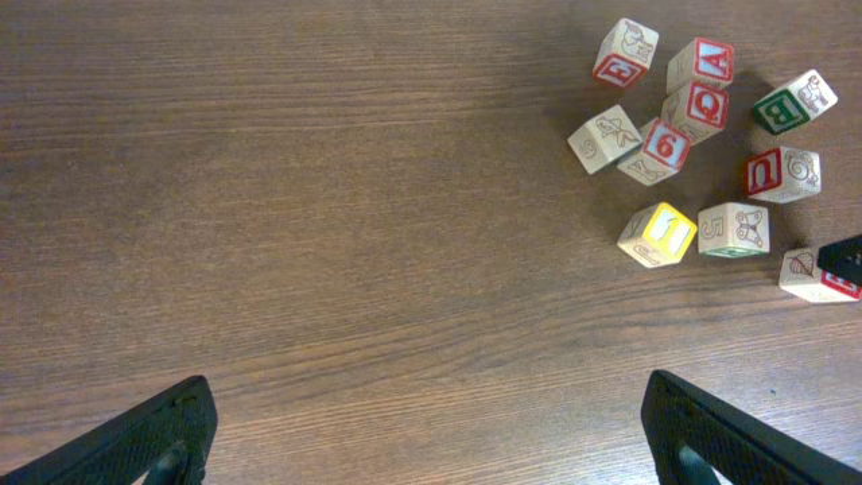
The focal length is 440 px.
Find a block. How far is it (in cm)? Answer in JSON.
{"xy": [798, 103], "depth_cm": 31.6}
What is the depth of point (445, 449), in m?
0.27
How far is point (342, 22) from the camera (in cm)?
31.2
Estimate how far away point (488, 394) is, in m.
0.28
